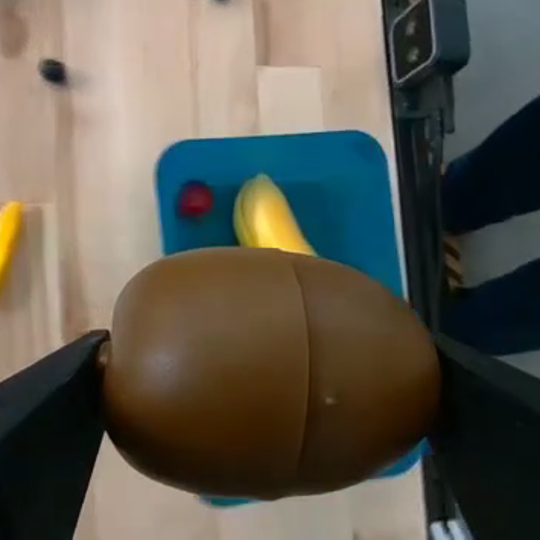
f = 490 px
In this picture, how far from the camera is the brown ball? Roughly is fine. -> Roughly 79 millimeters.
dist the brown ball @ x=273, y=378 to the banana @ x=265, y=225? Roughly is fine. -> Roughly 217 millimeters.
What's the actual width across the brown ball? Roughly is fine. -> Roughly 60 millimeters.
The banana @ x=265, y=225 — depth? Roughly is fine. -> Roughly 291 millimeters.
